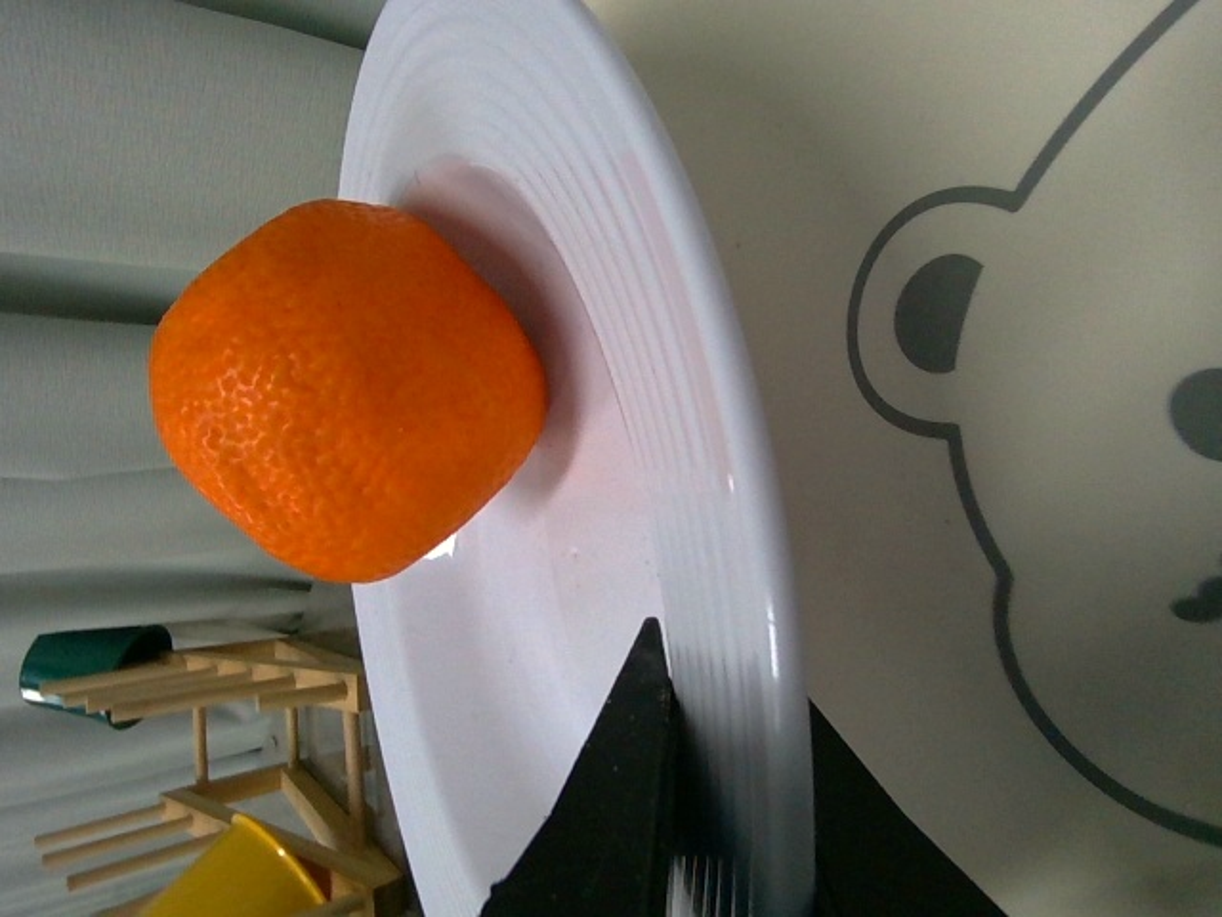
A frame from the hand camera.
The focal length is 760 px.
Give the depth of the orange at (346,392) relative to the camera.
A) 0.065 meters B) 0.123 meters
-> B)
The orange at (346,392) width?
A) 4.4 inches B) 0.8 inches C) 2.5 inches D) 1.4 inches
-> C)
